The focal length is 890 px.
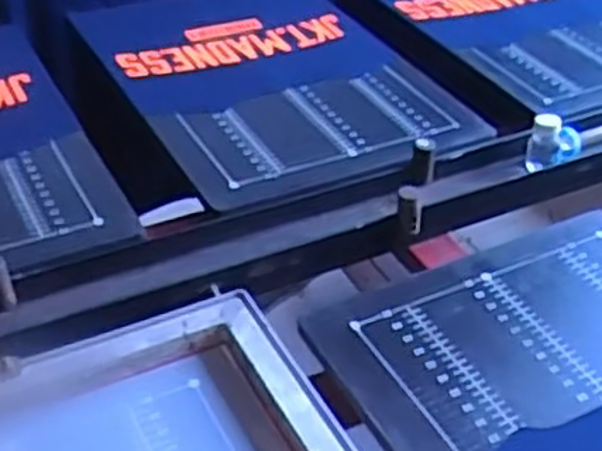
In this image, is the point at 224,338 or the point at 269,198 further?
the point at 269,198

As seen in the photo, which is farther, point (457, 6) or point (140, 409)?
point (457, 6)

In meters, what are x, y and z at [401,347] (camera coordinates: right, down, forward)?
(0.094, 0.115, 0.832)

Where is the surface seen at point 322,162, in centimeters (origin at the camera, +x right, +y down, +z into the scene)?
(2.6, -7.5, 107.8)

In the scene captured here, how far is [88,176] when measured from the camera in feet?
3.469

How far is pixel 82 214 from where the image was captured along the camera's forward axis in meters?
1.002

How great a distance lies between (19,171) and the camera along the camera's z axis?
1062 millimetres

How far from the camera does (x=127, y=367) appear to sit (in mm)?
796

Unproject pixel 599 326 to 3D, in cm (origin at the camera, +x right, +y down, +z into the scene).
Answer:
(29.1, 9.8, 84.7)

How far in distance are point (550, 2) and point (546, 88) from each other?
29.1 centimetres

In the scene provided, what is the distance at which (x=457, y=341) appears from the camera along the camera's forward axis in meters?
0.839

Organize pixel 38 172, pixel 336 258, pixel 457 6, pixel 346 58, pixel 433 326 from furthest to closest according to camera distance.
pixel 457 6, pixel 346 58, pixel 38 172, pixel 336 258, pixel 433 326

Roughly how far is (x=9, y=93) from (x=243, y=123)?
307 mm

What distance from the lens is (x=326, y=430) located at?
722 mm

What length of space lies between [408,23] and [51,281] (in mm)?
744

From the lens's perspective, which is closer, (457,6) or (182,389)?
(182,389)

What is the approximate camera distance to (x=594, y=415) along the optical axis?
2.506 ft

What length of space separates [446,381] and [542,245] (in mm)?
226

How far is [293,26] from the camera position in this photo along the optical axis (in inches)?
53.57

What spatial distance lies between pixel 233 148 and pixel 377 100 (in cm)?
21.1

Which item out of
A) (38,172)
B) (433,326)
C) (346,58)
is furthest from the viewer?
(346,58)

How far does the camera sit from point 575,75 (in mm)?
1255

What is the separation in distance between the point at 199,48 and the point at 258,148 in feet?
0.882
